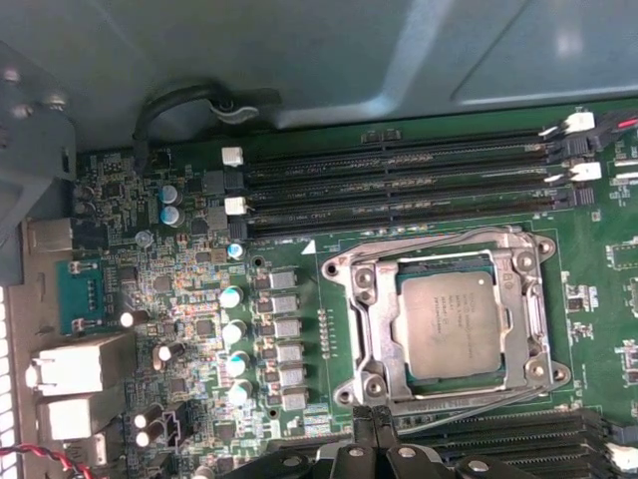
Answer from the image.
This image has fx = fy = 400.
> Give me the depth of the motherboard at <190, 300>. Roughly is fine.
around 17 cm
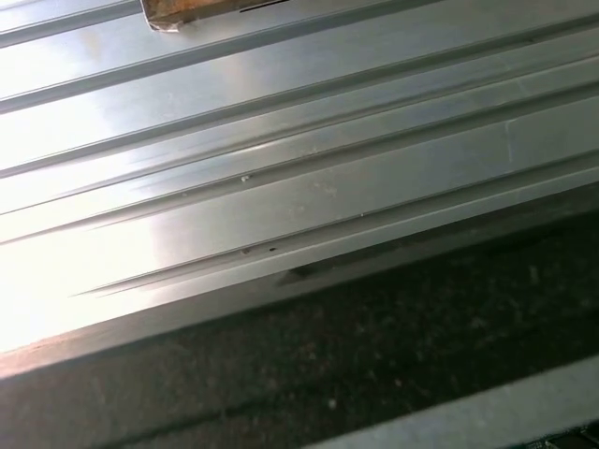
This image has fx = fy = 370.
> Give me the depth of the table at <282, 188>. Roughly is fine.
around 22 cm
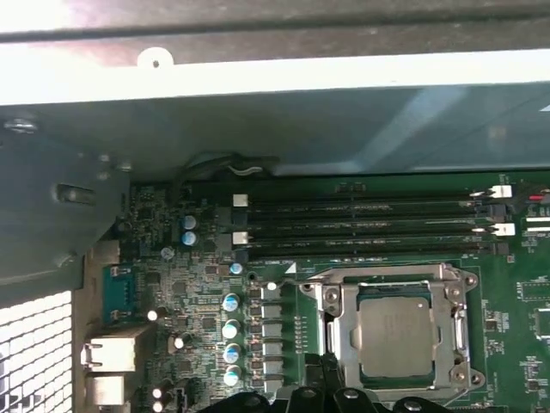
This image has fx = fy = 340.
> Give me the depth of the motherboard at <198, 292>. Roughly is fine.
around 20 cm
